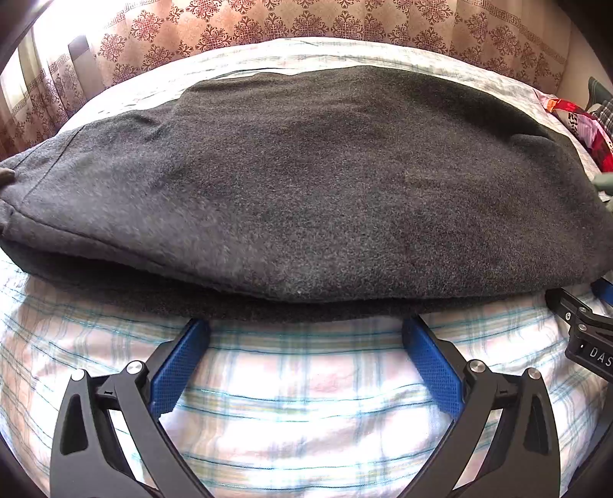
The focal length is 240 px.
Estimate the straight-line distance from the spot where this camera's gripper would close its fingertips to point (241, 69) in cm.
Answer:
38.4

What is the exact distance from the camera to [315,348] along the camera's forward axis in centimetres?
10.3

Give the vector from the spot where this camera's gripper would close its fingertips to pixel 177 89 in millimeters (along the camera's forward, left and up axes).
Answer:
(148, 210, 301)

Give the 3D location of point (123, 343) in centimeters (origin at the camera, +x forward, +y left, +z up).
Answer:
(10.0, 10.5, -5.3)

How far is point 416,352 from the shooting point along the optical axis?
0.295 ft

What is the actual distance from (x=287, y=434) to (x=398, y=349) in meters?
0.065

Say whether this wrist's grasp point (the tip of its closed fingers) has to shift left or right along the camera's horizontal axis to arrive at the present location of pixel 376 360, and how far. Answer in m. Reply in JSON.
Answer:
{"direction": "right", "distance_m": 0.033}

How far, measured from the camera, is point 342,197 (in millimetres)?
107

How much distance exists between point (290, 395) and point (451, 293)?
0.082 m

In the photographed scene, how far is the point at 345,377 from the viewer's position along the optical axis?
9.5cm

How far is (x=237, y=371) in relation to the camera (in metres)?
0.097

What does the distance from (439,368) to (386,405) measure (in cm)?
3.1

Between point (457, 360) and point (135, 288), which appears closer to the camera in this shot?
point (457, 360)

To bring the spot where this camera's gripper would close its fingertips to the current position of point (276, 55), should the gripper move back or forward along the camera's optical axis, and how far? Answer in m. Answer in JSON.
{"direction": "forward", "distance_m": 0.183}

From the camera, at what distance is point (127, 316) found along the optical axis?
10.7 cm

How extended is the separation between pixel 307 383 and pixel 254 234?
0.227ft

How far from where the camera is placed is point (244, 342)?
10.5 cm

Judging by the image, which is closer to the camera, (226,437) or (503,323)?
(226,437)

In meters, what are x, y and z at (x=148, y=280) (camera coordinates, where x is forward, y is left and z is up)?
(0.107, 0.085, -0.016)

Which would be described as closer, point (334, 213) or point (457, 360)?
point (457, 360)

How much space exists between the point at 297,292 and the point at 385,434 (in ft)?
0.250

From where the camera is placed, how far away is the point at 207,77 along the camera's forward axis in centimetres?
28.8

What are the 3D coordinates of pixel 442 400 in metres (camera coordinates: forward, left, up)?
(0.063, -0.050, -0.054)

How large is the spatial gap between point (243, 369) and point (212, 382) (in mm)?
17

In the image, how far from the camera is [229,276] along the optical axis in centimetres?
8.4
